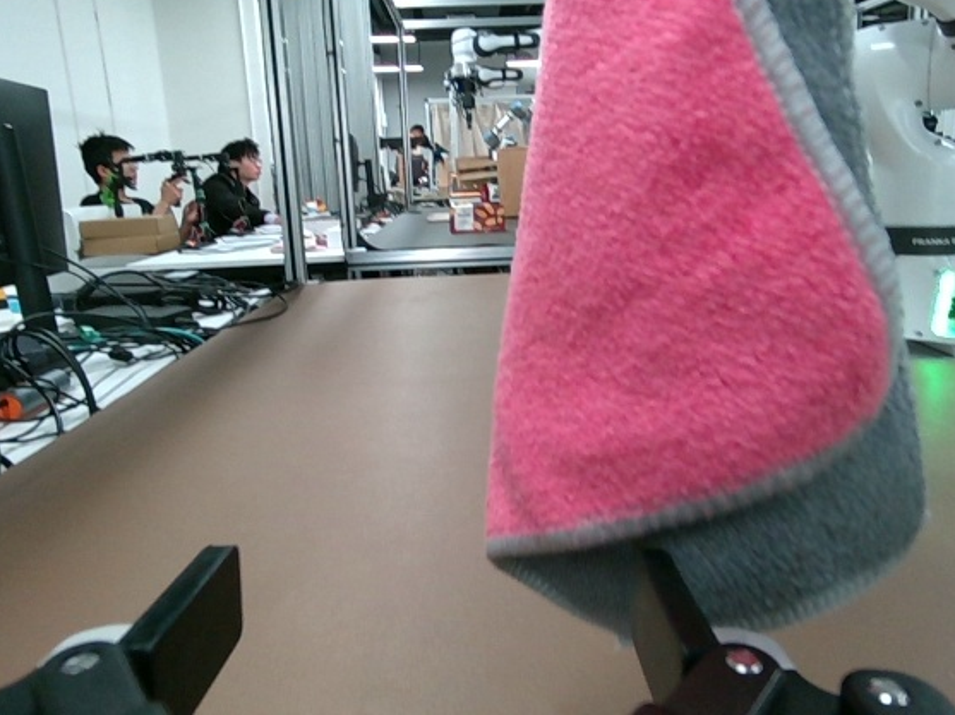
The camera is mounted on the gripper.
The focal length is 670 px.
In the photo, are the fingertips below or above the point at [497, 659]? above
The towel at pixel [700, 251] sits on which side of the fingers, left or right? right
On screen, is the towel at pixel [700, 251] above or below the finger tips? above
